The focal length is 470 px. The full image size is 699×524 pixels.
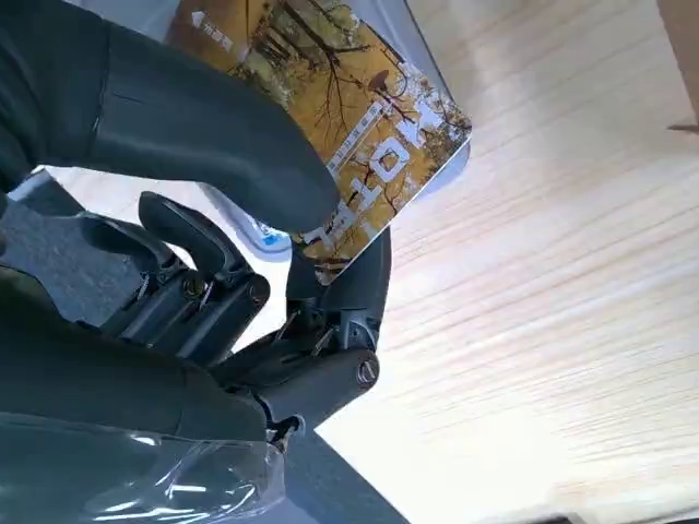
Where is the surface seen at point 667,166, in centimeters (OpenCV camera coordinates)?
(10.8, -3.3, 16.4)

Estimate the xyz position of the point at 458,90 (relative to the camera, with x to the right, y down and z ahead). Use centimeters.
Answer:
(3.5, -5.6, 15.5)

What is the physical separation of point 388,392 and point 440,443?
5.3 cm

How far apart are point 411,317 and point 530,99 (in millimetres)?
104

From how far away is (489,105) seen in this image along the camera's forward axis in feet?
0.52

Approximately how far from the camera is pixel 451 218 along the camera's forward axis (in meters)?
0.18

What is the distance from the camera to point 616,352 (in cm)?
21.7

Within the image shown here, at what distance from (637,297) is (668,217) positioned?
0.125 ft

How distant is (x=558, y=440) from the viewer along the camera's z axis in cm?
25.9

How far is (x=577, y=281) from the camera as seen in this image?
0.642 feet

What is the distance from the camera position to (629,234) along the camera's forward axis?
0.18m

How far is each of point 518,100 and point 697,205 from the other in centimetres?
7.8

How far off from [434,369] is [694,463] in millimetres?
155

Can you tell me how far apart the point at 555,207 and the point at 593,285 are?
0.04m

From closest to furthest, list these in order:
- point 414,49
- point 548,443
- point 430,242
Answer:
point 414,49 → point 430,242 → point 548,443

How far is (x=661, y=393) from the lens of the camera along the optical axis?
229mm

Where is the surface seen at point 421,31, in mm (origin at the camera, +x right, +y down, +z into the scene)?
(22, -71, 146)

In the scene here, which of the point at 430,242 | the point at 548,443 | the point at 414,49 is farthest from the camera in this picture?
the point at 548,443

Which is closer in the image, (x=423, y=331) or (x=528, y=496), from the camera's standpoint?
(x=423, y=331)

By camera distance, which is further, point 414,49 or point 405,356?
point 405,356

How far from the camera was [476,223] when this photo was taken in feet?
0.60

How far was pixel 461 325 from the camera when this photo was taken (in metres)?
0.22

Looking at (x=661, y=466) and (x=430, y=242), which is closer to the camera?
(x=430, y=242)
